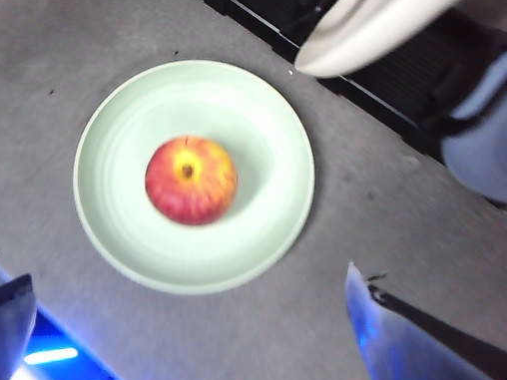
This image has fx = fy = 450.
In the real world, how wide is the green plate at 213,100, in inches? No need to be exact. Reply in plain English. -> Measured across, the green plate at 213,100 comes to 8 in.
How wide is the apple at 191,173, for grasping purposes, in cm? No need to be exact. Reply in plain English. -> Edge to edge, the apple at 191,173 spans 7 cm.
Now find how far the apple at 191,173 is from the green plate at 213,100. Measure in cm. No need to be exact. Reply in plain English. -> The green plate at 213,100 and the apple at 191,173 sit about 10 cm from each other.
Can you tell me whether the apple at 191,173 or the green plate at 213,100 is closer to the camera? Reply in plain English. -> From the camera's viewpoint, the closer of the apple at 191,173 and the green plate at 213,100 is the apple.
